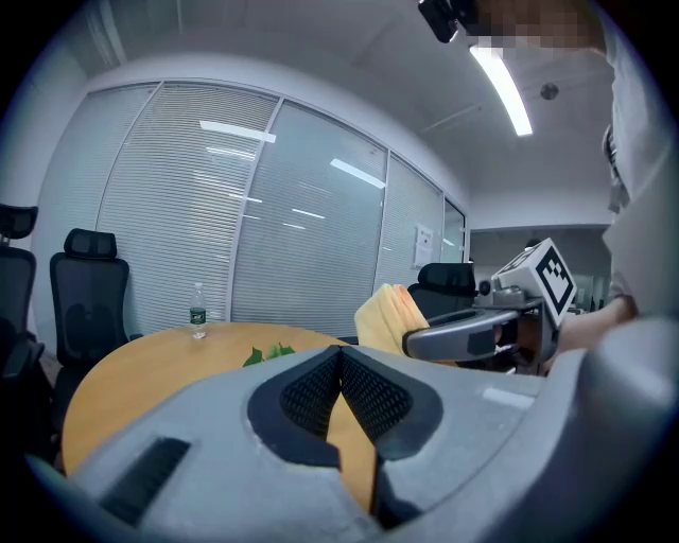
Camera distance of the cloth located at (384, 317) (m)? Roughly 0.153 metres.
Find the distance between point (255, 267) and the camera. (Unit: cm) Maybe 93.4 centimetres.
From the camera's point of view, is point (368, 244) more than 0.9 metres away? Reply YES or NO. YES
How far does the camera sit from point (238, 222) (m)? It's about 0.861 metres away.
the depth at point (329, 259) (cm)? It's 117.4 centimetres away.
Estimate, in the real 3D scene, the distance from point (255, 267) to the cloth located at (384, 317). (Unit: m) Around 0.972 metres.
